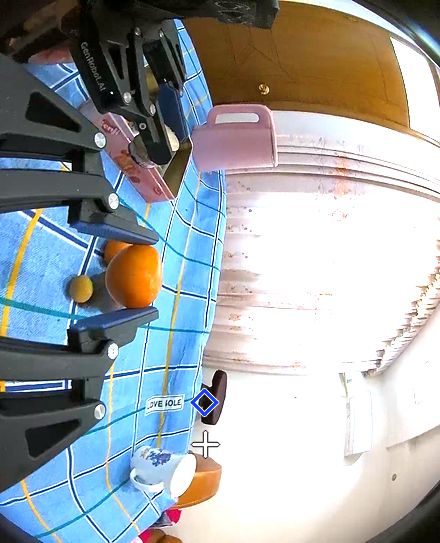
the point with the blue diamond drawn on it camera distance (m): 1.751
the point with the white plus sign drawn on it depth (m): 1.758
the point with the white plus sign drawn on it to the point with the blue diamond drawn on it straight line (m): 0.669
